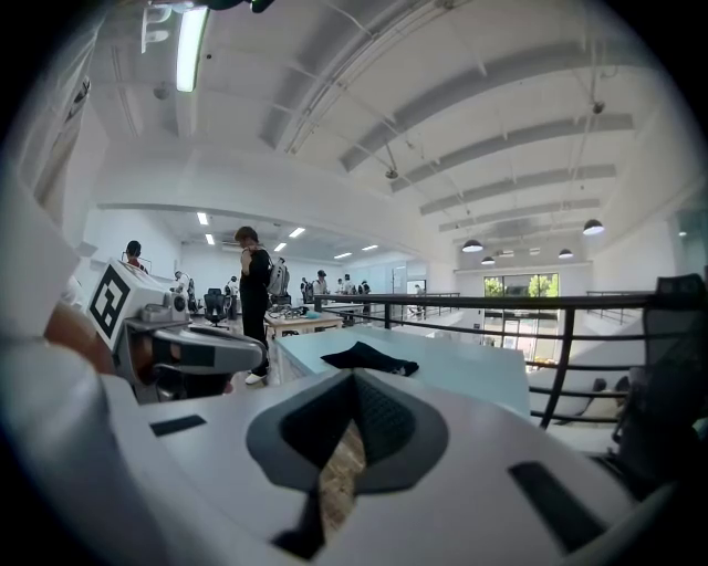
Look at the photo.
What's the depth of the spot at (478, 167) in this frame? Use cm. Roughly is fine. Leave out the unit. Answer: 284
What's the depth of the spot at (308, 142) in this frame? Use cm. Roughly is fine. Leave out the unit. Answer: 226
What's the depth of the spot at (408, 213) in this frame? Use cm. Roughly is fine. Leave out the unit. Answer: 475
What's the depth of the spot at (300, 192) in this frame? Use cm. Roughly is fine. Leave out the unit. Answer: 261
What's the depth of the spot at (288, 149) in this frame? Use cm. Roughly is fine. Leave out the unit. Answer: 222
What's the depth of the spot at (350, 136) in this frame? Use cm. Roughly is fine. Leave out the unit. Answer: 236
